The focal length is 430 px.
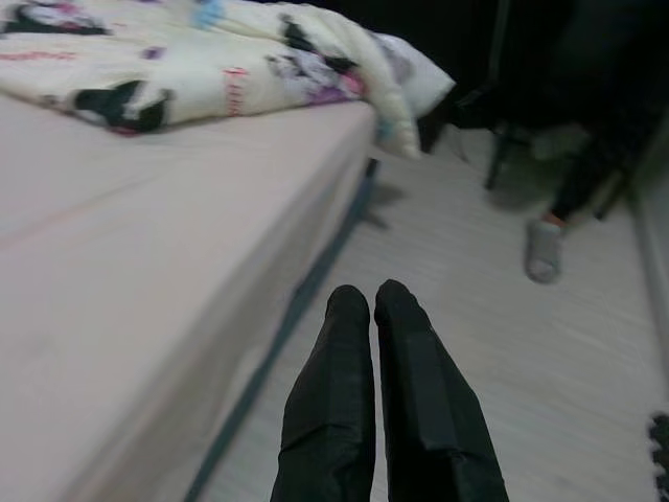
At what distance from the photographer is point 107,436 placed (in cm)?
42.4

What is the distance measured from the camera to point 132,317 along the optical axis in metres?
0.503

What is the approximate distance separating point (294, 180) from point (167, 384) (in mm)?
393

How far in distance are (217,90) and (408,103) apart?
0.437m

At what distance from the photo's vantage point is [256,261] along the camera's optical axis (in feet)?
2.022

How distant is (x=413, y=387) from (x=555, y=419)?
3.431 feet

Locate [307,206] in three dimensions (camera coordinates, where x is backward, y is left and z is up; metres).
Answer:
(-0.748, 0.053, 0.076)

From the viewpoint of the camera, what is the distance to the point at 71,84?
0.755 meters

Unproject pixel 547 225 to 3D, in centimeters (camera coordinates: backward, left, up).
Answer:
(-130.2, -64.5, 7.5)

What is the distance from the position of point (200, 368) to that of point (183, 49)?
0.590 m

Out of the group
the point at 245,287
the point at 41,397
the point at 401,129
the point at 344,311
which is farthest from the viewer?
the point at 401,129

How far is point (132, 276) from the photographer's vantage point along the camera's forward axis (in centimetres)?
54.1

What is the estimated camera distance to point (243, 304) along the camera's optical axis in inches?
23.54

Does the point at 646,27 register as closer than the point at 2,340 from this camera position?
No

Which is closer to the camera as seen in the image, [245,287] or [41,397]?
[41,397]

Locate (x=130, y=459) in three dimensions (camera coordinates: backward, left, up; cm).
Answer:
(-46.0, 22.7, -22.9)

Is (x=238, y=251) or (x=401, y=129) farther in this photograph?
(x=401, y=129)

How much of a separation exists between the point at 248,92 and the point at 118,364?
54.4 centimetres

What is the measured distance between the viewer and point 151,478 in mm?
513

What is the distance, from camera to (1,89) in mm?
782

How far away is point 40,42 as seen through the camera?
0.849 meters

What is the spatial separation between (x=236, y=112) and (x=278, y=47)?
16.4 centimetres

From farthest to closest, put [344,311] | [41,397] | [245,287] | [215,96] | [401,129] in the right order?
[401,129] → [215,96] → [245,287] → [41,397] → [344,311]
